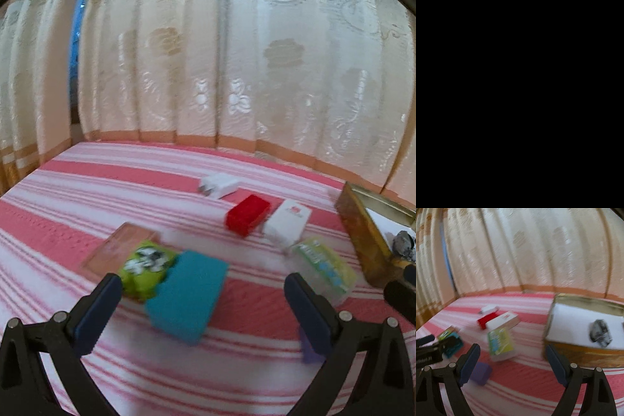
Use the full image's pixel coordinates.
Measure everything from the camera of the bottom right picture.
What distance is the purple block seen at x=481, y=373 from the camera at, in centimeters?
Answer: 13 cm
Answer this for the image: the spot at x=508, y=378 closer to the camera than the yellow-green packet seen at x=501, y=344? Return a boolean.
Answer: True
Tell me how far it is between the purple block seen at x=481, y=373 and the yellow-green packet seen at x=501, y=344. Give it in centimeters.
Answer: 7 cm
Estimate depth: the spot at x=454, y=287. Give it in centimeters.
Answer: 60 cm
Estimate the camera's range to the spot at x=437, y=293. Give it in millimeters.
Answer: 580 mm
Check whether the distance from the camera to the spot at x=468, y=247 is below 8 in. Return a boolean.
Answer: False
